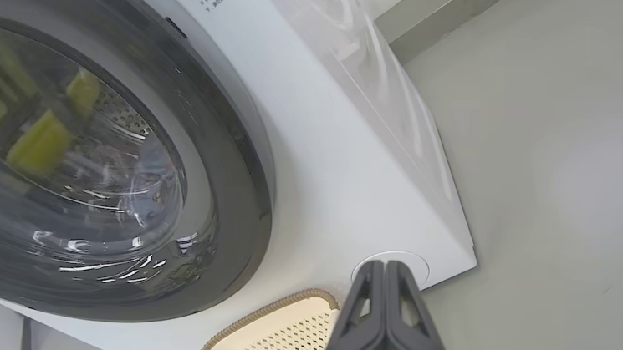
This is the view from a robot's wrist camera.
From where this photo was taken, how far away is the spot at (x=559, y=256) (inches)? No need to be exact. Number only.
18
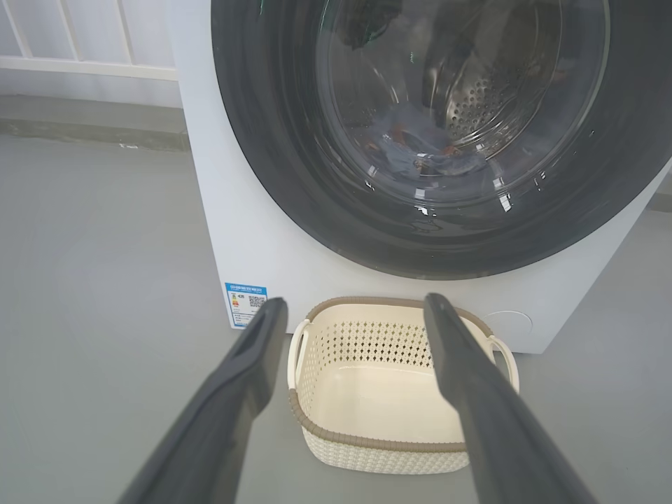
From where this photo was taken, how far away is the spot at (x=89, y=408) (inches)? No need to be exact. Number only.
21
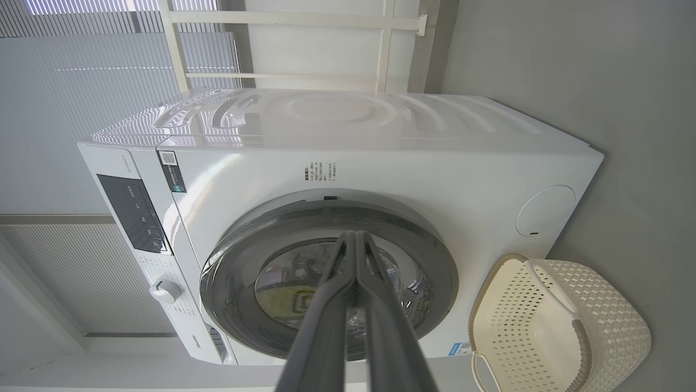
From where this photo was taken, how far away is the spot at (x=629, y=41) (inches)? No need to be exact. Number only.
14
